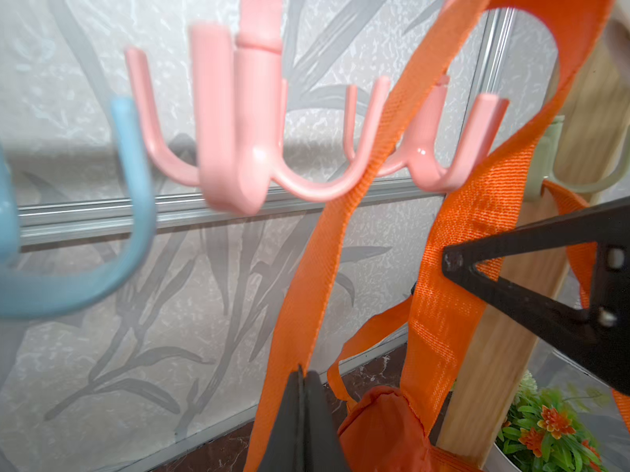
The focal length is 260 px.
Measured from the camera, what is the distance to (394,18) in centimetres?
40.6

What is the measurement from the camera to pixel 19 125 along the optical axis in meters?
0.238

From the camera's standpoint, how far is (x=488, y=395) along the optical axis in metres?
0.277

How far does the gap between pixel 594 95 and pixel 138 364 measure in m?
0.552

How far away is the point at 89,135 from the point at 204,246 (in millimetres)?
172

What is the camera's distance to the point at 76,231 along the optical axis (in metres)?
0.259

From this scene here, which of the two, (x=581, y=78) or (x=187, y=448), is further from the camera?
(x=187, y=448)

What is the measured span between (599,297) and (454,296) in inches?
2.29

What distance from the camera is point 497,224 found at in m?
0.138

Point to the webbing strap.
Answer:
(333, 245)

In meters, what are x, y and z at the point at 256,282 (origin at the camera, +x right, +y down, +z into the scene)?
(-0.099, 0.073, 0.439)

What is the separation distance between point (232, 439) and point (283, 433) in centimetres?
49.1

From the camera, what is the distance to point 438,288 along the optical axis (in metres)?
0.159

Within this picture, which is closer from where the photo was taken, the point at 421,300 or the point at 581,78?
the point at 421,300

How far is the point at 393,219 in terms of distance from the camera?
1.861 feet

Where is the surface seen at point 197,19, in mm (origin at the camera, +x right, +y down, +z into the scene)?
(-129, -222, 283)

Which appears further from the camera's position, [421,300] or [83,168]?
[83,168]

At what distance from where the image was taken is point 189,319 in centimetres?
39.7
